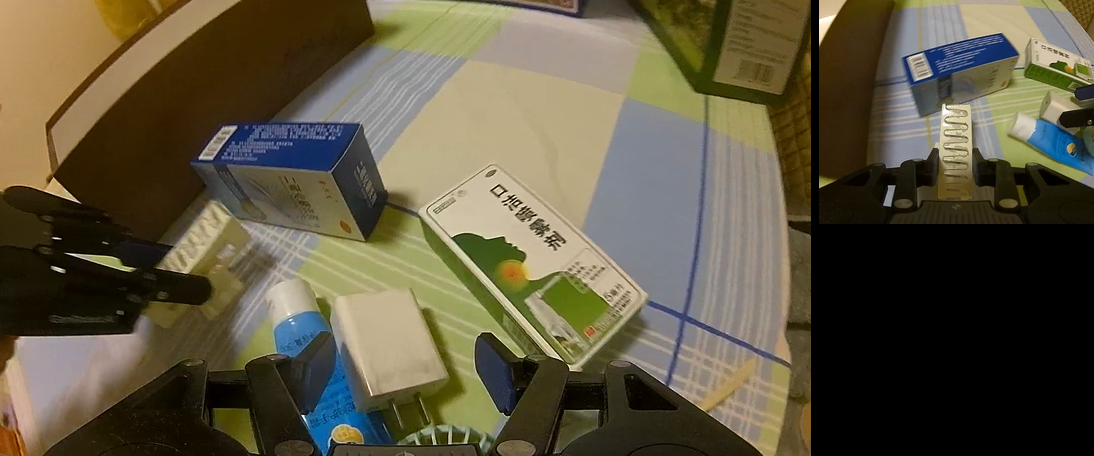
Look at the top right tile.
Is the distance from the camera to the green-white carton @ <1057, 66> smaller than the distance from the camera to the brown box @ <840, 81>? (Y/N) N.
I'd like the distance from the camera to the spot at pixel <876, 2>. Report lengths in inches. 8.1
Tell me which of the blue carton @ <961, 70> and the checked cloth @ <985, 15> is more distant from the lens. checked cloth
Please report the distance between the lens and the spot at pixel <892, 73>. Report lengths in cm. 23.4
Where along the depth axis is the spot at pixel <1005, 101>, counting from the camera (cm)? 22.4
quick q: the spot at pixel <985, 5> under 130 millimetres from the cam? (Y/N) N.
